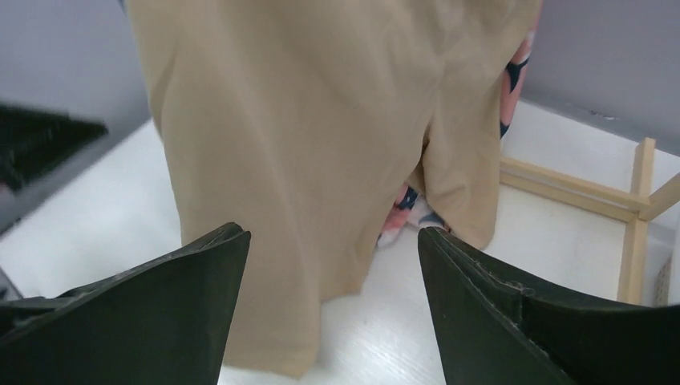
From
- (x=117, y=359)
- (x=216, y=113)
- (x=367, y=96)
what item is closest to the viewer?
(x=117, y=359)

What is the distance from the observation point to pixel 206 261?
10.5 centimetres

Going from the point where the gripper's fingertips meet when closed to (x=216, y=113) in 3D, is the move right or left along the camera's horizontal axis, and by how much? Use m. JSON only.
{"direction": "left", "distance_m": 0.059}

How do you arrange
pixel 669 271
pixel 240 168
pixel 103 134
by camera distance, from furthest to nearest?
pixel 669 271, pixel 103 134, pixel 240 168

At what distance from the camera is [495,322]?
79 millimetres

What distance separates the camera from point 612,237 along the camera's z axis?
0.443 meters

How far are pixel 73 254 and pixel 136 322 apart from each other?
57.0cm

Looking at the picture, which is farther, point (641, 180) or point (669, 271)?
point (641, 180)

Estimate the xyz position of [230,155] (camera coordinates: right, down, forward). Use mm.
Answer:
(-60, -20, 194)

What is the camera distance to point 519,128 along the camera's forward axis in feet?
1.819

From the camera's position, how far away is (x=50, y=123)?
0.268 metres

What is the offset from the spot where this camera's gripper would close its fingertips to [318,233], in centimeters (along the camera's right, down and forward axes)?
(-1.5, 2.2, 18.1)

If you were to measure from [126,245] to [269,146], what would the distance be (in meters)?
0.412

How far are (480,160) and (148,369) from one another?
44.2 centimetres

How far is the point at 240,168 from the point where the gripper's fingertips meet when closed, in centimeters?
8.2

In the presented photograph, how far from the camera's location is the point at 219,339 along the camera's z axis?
4.58 inches

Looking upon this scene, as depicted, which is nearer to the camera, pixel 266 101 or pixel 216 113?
pixel 216 113

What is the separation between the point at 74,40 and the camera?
538 mm

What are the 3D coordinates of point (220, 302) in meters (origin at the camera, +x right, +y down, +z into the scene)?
(-0.040, 0.038, 0.117)

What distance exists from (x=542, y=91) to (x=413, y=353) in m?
0.480

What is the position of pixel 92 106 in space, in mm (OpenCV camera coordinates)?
(-431, -150, 603)

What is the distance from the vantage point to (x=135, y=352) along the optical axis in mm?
68

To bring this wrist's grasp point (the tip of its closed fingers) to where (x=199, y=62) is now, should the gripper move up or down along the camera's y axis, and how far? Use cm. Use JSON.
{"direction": "up", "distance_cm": 7.8}

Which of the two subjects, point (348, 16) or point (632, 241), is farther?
point (632, 241)

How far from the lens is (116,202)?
55.6cm

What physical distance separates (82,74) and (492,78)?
0.626 m

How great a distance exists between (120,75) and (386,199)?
1.773ft
